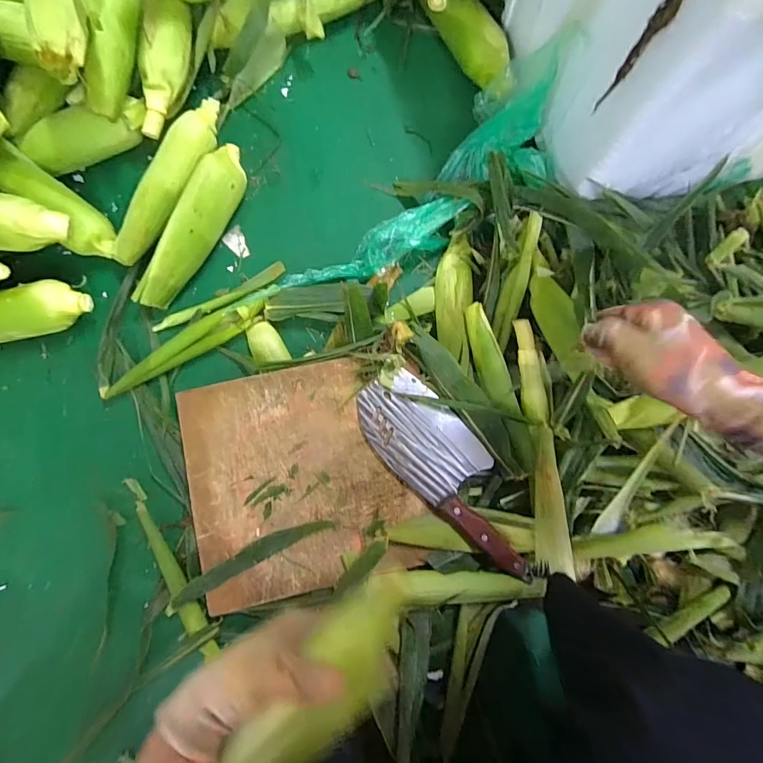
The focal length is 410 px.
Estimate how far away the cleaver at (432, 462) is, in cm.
48.8
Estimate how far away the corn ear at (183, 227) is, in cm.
52.7
